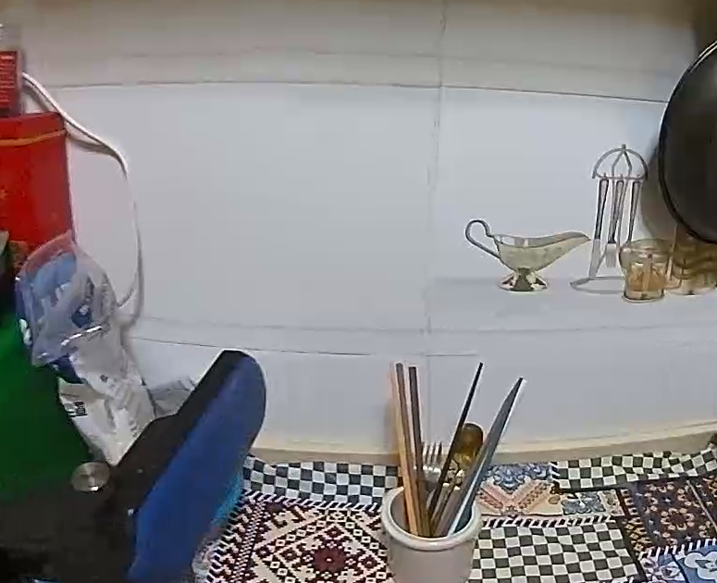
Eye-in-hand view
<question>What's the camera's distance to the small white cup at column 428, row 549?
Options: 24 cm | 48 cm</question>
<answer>48 cm</answer>
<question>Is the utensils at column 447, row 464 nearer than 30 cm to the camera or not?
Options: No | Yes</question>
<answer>No</answer>
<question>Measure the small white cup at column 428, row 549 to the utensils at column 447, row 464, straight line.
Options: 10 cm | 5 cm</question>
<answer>10 cm</answer>
